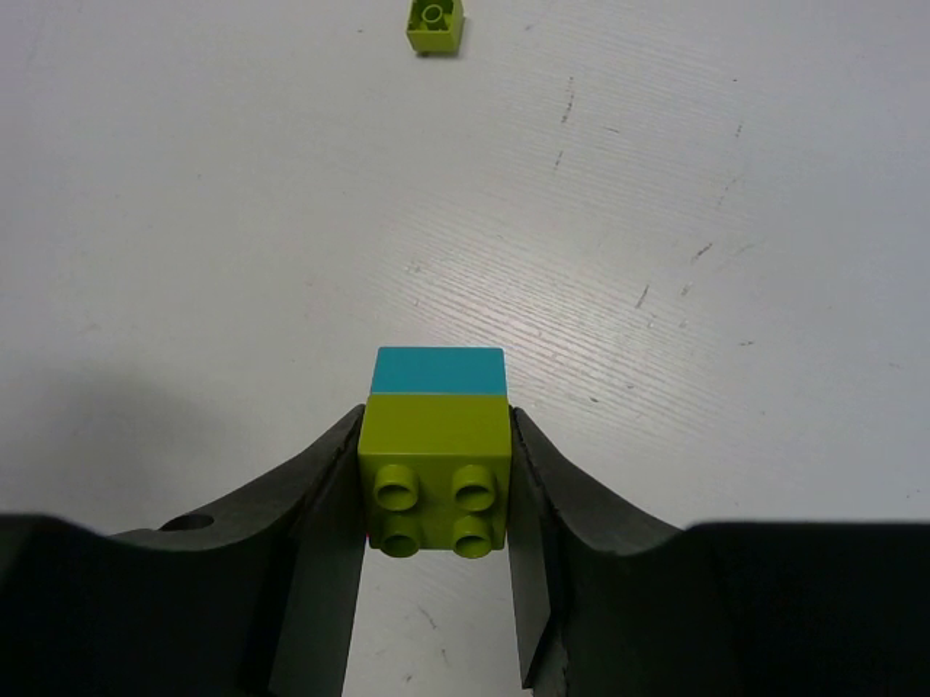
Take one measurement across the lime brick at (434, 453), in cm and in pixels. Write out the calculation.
Physical span ≈ 3.5 cm
Edge pixels: (433, 547), (435, 395)
Span in the image = sqrt((435 - 433)^2 + (547 - 395)^2) = 152 px
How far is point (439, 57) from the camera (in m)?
0.395
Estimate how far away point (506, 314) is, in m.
0.356
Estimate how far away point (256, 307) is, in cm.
39.2
